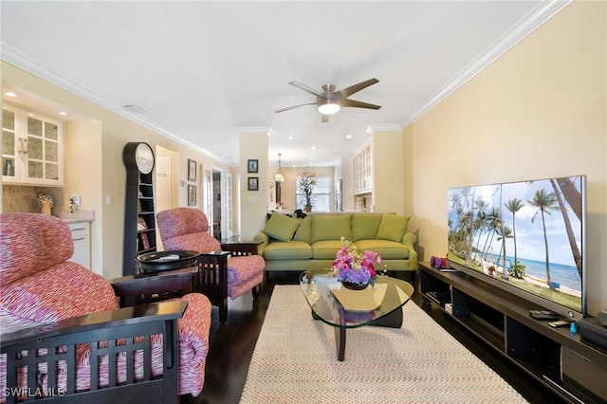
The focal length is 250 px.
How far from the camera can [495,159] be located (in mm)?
2266

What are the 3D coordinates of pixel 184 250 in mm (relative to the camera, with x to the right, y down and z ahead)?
(-1165, 478, 2428)

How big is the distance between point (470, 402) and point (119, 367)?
5.92ft

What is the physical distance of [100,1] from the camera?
5.39 ft

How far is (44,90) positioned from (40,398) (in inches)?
115

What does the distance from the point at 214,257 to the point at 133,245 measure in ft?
6.29

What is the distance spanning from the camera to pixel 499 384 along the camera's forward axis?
1512 millimetres

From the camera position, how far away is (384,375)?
1.59 metres

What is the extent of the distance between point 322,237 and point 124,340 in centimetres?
308

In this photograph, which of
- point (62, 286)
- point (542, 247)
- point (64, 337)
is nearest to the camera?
point (64, 337)

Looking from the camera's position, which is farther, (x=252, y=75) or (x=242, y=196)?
(x=242, y=196)

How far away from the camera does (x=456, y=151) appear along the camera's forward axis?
2.86 metres

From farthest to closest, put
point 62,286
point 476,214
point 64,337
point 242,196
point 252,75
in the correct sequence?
point 242,196, point 252,75, point 476,214, point 62,286, point 64,337

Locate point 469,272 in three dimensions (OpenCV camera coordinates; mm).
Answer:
(1464, 625, 2193)

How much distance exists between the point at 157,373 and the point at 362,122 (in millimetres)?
4065

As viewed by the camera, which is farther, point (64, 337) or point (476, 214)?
point (476, 214)

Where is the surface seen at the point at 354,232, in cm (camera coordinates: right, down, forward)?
(83, 50, 404)

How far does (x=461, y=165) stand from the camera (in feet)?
9.10

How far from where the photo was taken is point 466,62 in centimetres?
239

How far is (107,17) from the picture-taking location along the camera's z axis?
1789mm

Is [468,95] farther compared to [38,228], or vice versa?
[468,95]

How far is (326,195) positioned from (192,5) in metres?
7.89

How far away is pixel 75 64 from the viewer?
94.3 inches
